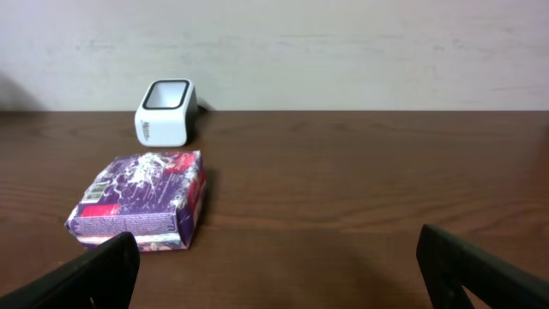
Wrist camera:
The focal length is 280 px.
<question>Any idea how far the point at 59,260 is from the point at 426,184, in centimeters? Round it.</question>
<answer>about 45 centimeters</answer>
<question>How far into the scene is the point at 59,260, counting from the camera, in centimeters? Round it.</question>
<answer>about 29 centimeters</answer>
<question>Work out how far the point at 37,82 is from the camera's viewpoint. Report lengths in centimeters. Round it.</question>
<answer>about 61 centimeters</answer>
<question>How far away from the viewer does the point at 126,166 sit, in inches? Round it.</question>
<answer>about 13 inches</answer>
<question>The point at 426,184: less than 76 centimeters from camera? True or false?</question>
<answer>true</answer>
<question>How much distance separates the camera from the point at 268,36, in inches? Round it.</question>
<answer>about 21 inches</answer>
